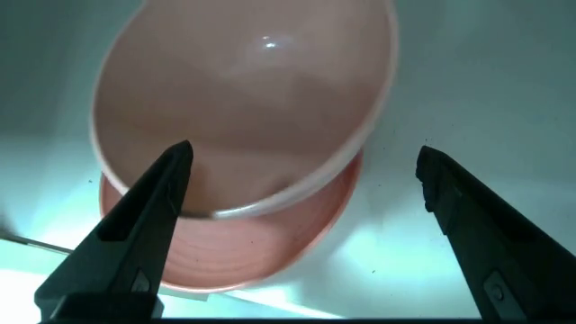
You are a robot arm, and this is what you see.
[request] What is the true 3D distance from point [104, 257] to point [113, 170]? Round it.
[reply] 6cm or so.
[request] please estimate depth for point [508, 33]
Round it.
[reply] It's 19cm away.
[request] Which one is closer up, point [104, 257] or point [113, 170]?
[reply] Going with point [104, 257].
